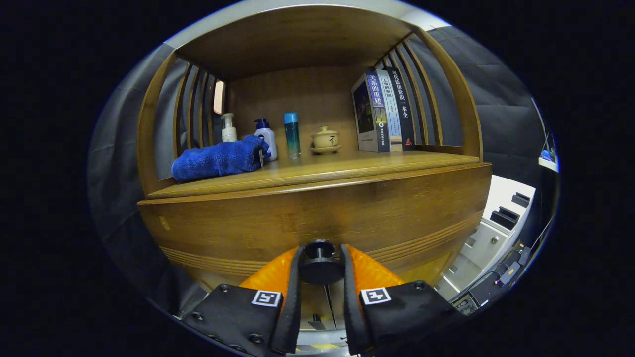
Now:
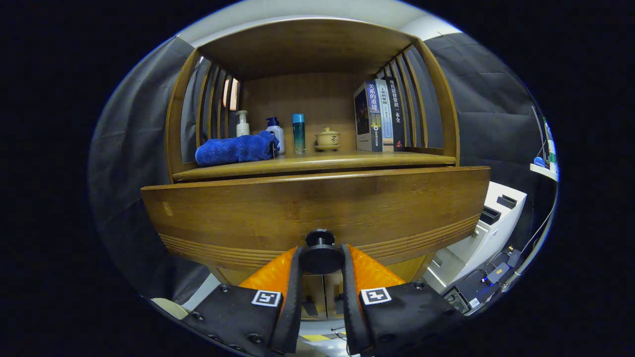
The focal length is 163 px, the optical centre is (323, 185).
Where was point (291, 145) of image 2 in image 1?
[284, 149]
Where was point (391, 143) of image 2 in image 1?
[399, 141]
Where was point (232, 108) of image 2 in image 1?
[217, 111]
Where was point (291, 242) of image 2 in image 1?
hidden
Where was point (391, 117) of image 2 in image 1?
[397, 111]
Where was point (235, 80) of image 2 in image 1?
[219, 81]
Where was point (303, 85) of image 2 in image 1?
[294, 81]
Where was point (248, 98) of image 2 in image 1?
[235, 99]
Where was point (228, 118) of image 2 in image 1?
[212, 123]
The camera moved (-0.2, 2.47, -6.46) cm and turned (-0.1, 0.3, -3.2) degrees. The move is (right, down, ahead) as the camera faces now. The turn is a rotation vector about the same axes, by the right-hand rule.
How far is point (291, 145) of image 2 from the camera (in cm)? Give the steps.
Match in image 1: (284, 149)
Lens distortion: too large to triangulate
Depth ≈ 54.5 cm
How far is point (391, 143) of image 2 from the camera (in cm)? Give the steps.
Match in image 1: (399, 141)
Lens distortion: too large to triangulate
Depth ≈ 40.1 cm
